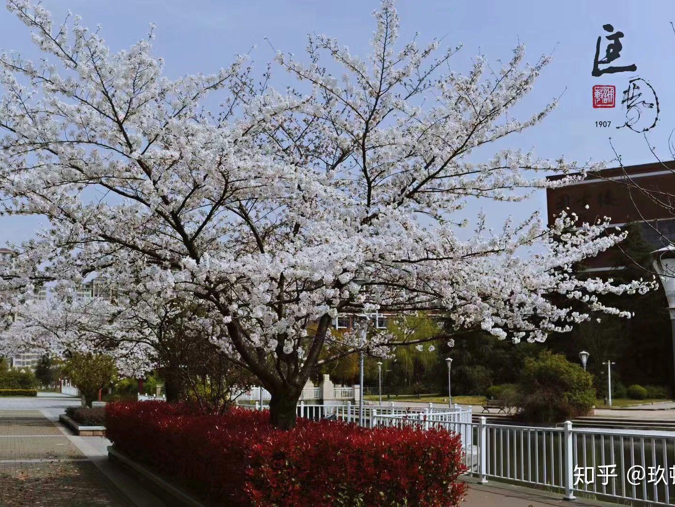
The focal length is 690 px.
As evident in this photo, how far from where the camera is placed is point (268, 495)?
227 inches

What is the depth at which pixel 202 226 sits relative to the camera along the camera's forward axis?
702cm

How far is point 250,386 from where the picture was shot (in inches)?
470

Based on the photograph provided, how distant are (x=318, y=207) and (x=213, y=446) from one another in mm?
2738

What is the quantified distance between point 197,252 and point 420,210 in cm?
255

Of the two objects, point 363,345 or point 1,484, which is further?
point 1,484

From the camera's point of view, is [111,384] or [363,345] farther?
[111,384]

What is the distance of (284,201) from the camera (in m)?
7.73

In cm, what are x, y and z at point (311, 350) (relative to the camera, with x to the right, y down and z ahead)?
(-28, 108, 763)

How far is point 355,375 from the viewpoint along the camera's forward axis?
150 feet

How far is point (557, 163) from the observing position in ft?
23.0

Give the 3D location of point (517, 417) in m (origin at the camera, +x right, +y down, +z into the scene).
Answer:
(6.84, 6.20, 26.08)

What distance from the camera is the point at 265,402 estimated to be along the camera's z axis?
84.5ft

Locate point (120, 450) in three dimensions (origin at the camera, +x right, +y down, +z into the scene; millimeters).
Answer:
(-3984, 3606, 12634)

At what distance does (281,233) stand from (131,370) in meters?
16.3

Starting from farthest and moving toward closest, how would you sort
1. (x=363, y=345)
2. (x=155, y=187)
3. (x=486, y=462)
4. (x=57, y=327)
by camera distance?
1. (x=57, y=327)
2. (x=486, y=462)
3. (x=363, y=345)
4. (x=155, y=187)

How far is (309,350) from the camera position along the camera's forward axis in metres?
7.85

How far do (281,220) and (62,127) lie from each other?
285cm

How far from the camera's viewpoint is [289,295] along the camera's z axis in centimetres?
758

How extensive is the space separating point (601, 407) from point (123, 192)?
3136 cm

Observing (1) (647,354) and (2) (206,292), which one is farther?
(1) (647,354)

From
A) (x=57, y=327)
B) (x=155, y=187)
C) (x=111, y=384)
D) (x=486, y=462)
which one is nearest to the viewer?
(x=155, y=187)

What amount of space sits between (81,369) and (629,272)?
1349 inches
